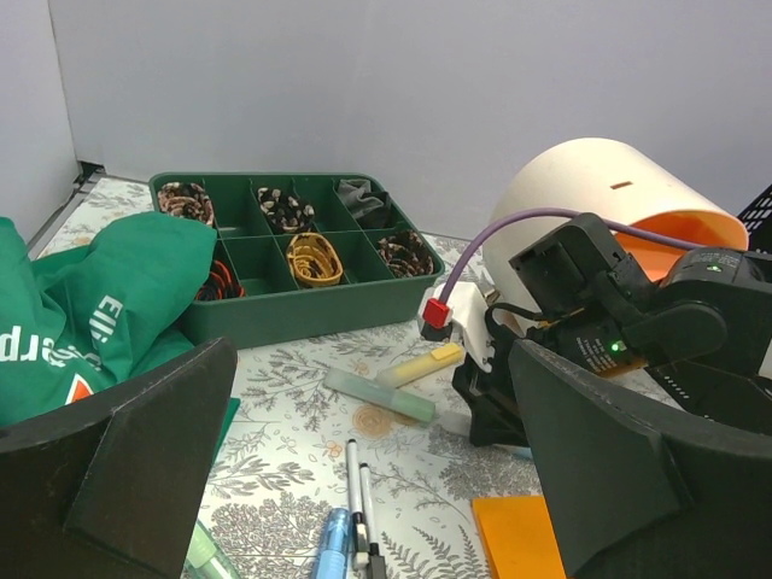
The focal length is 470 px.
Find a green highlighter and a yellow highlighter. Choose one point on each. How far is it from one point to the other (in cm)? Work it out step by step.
Green highlighter: at (346, 382), depth ≈ 49.3 cm
Yellow highlighter: at (449, 355), depth ≈ 55.6 cm
Gap across the image ≈ 11.8 cm
Depth gap = 55.6 - 49.3 = 6.3 cm
Straight-line distance = √(gap across the image² + depth gap²) = √(11.8² + 6.3²) = 13.4 cm
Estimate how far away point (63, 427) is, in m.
0.08
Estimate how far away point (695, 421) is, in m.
0.08
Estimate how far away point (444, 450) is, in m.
0.47
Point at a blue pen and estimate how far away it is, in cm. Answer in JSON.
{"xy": [333, 548], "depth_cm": 36.5}
